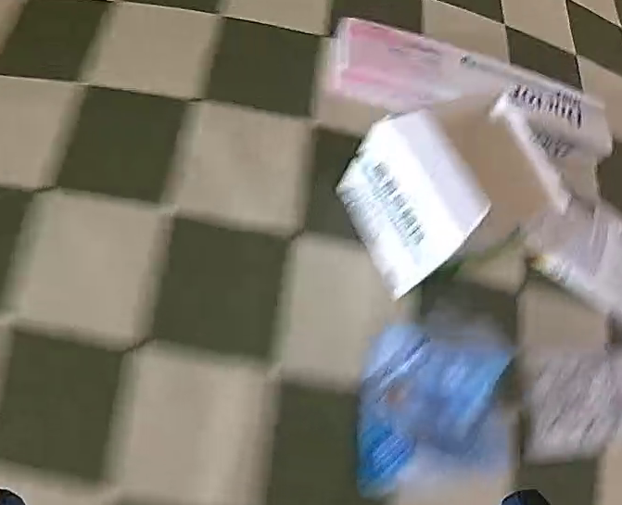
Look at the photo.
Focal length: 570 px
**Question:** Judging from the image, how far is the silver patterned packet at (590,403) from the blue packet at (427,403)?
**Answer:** 12.0cm.

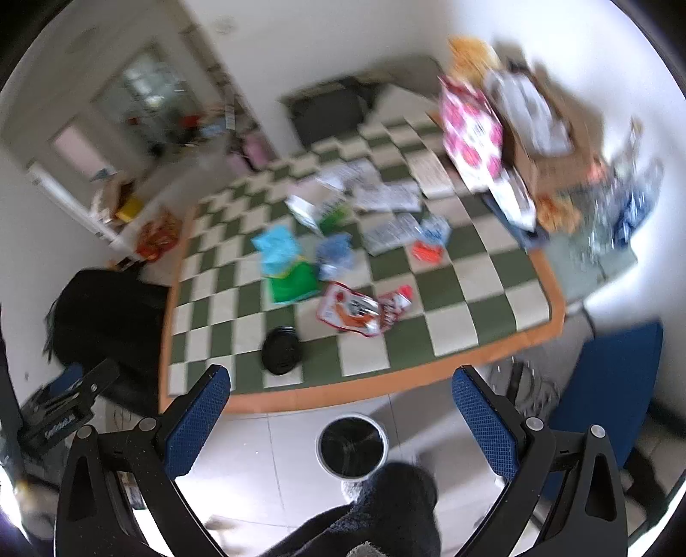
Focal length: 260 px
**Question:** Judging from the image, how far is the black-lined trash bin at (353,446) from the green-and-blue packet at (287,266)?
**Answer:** 81.7cm.

